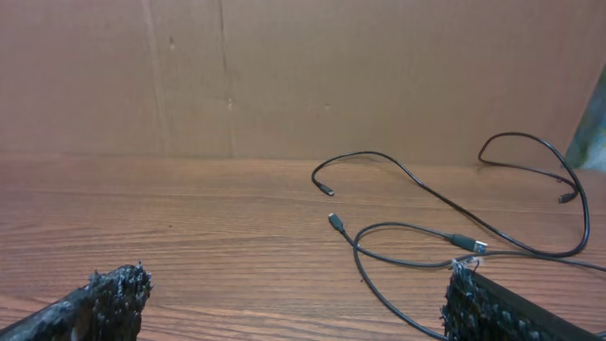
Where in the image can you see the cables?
(427, 188)

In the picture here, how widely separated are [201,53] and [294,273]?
43.8cm

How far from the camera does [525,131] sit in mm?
589

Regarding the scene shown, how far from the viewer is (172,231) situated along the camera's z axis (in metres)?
0.417

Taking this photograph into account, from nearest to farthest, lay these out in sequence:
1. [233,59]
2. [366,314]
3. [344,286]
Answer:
[366,314]
[344,286]
[233,59]

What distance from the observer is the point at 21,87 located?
2.035ft

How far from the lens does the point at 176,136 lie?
64.0cm

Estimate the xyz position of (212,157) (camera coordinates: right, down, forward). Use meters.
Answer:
(-0.186, -0.024, 0.650)

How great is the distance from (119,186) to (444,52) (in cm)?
62.0

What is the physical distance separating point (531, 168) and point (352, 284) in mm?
493

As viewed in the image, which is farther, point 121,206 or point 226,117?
point 226,117

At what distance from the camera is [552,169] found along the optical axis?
59.9 centimetres

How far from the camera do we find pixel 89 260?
0.365 meters

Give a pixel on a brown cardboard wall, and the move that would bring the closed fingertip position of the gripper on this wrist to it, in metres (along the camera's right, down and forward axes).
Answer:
[303, 76], offset (0.006, -0.208, 0.480)

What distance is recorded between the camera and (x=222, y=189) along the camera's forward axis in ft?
1.711

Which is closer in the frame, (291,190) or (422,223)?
(422,223)

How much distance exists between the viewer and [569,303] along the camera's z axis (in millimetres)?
310

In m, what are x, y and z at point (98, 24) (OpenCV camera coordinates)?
(-0.373, -0.267, 0.561)

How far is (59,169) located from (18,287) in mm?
340
